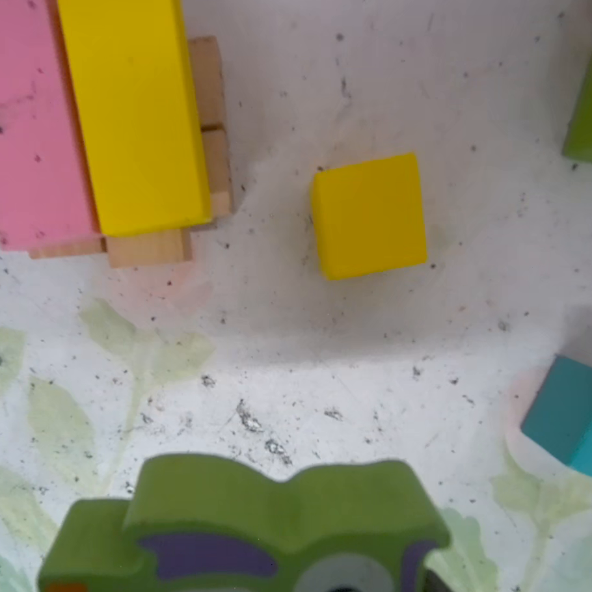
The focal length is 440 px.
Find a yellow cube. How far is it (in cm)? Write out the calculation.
Position in the image: (369, 196)
Edge pixels: (314, 226), (421, 208)
Apparent size = √((421 − 314)² + (226 − 208)²) = 109 px
Real size ≈ 3.1 cm
Distance = focal length × real size ÷ apparent size = 440 × 3.1 ÷ 109 = 12.5 cm
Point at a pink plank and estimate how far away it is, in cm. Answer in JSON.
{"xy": [4, 25], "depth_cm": 11.3}
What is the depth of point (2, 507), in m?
0.191
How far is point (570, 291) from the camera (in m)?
0.157
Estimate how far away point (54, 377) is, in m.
0.178
